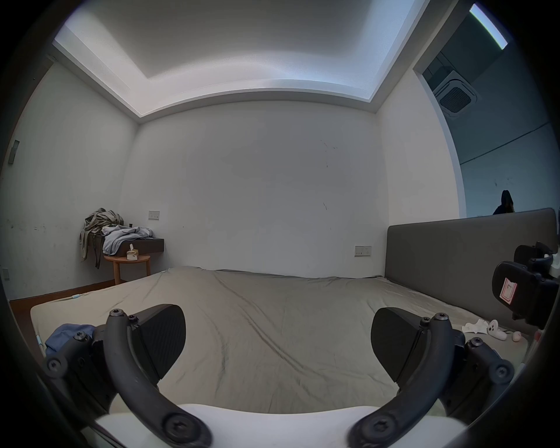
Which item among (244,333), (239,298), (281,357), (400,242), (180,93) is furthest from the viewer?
(180,93)

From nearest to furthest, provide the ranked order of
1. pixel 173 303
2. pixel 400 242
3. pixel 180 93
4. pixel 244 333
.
pixel 244 333 → pixel 173 303 → pixel 400 242 → pixel 180 93

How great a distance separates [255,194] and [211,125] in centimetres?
100.8

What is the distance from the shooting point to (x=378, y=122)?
4.931 feet

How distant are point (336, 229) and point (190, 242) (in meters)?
1.412

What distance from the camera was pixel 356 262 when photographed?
1.435m

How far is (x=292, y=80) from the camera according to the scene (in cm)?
145.7

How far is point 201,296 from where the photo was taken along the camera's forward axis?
2.724 ft

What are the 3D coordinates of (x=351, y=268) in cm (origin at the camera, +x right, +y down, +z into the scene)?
(67.1, 41.2, 143.4)

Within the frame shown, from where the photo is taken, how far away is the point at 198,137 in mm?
1547

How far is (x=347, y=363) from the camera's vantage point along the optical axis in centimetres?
36.7

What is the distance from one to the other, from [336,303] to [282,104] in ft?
6.380

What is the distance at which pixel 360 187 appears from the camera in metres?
1.469

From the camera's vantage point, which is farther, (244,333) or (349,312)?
(349,312)

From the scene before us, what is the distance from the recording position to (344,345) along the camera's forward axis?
0.466 metres

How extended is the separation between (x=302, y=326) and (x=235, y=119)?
6.337 feet

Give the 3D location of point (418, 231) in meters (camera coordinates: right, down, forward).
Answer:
(1.007, 0.049, 0.933)

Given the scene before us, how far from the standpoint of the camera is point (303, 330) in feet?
1.924

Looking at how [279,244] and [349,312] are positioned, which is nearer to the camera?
[349,312]

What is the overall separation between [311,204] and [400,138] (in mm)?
1104

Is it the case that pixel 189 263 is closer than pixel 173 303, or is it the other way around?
pixel 173 303

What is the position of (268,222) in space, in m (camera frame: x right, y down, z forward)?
(-0.103, -0.025, 1.482)

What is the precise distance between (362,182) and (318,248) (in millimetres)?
783
